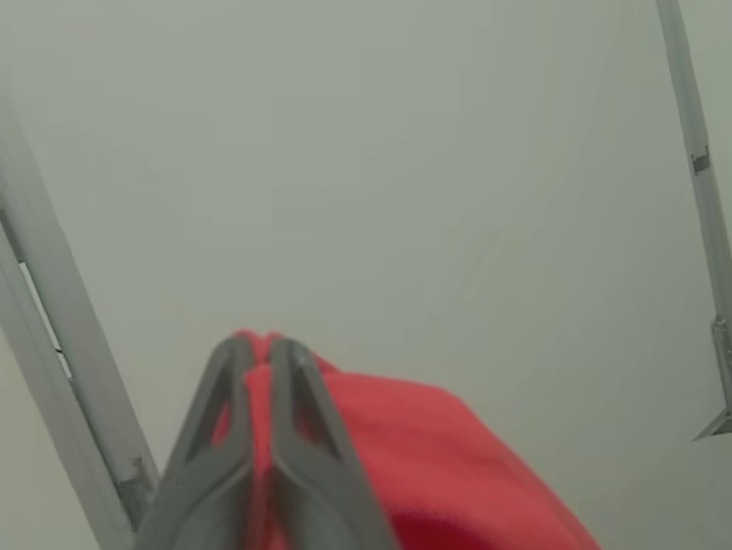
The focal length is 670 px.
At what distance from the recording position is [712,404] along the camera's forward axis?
1.167 meters

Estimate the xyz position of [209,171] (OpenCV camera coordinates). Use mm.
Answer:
(-146, -97, 613)

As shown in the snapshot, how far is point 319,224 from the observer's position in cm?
68.9

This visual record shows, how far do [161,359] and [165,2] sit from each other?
32.1 cm

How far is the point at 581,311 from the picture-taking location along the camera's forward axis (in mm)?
953

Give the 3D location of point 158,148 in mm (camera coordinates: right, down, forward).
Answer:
(-185, -114, 583)

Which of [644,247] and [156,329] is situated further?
[644,247]

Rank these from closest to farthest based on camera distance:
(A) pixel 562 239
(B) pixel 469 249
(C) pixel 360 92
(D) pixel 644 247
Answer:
(C) pixel 360 92
(B) pixel 469 249
(A) pixel 562 239
(D) pixel 644 247

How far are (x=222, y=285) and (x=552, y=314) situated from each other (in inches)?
18.88

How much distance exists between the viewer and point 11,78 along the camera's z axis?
0.503 meters

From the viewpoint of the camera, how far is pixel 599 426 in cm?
96.8

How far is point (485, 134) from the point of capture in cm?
84.8

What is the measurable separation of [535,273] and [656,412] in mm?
347

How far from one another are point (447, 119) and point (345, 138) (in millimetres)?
153

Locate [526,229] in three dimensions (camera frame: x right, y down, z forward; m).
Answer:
(0.201, -0.057, 0.887)

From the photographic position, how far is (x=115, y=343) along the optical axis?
1.802 ft

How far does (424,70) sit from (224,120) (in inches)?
10.60

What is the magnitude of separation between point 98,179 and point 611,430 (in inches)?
30.82

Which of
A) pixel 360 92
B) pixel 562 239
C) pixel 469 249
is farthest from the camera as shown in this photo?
pixel 562 239

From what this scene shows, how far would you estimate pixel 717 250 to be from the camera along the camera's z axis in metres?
1.182

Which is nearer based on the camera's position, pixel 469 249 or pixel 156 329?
pixel 156 329

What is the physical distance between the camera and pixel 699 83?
1.164m

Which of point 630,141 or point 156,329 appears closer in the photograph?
point 156,329
